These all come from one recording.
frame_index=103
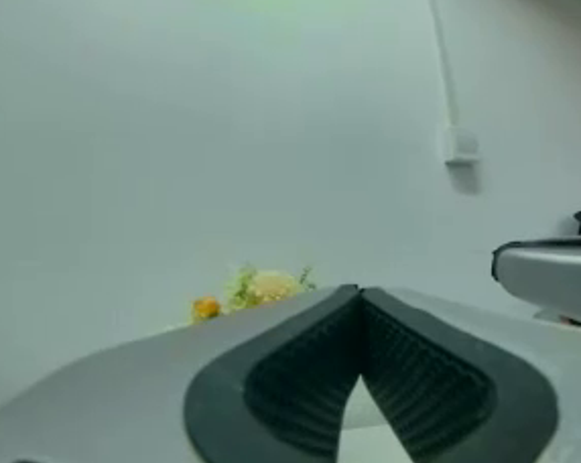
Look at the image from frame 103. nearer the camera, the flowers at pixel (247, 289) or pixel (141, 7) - the flowers at pixel (247, 289)
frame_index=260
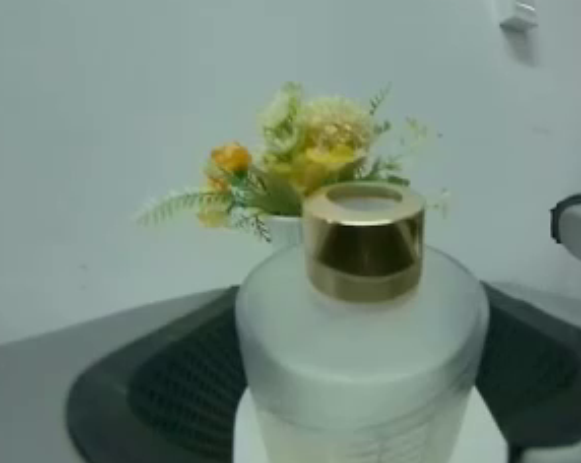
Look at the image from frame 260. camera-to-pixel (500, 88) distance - 43.5 centimetres
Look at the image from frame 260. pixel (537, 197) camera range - 48.0 centimetres
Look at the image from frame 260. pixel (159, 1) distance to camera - 33.7 centimetres
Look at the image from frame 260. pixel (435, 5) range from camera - 39.3 centimetres
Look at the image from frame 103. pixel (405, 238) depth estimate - 61.2 centimetres
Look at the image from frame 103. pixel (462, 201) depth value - 63.8 centimetres
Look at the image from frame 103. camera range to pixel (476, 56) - 67.9 centimetres
